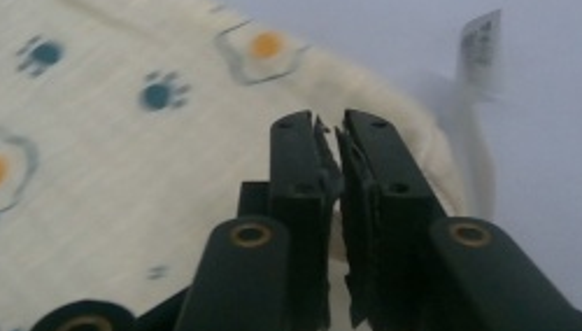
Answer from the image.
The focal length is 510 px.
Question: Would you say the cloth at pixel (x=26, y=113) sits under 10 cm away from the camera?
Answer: No

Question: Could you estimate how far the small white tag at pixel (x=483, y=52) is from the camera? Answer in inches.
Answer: 6.7 in

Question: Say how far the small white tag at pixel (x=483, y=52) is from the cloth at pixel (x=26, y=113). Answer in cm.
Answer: 15.3 cm

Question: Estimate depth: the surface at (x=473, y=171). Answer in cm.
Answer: 15.0 cm

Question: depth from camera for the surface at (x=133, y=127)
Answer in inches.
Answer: 6.2 in

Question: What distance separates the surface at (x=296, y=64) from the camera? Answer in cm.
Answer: 16.9 cm

